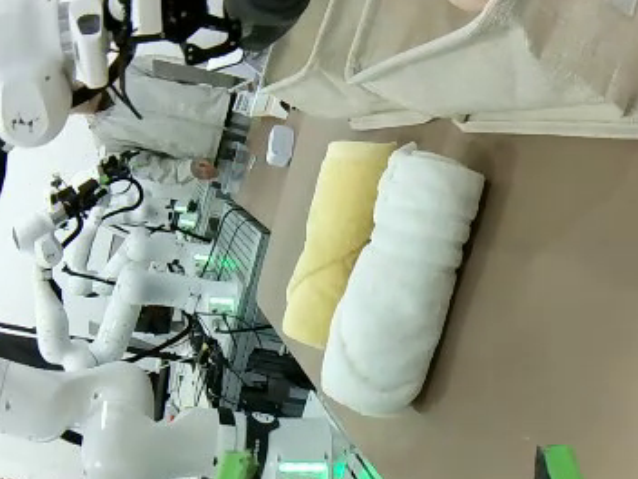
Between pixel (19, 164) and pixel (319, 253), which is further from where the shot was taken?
pixel (19, 164)

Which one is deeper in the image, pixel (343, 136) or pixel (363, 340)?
pixel (343, 136)

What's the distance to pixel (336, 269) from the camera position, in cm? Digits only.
65.8

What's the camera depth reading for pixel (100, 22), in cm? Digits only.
60.7

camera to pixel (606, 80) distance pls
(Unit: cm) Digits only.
31.2

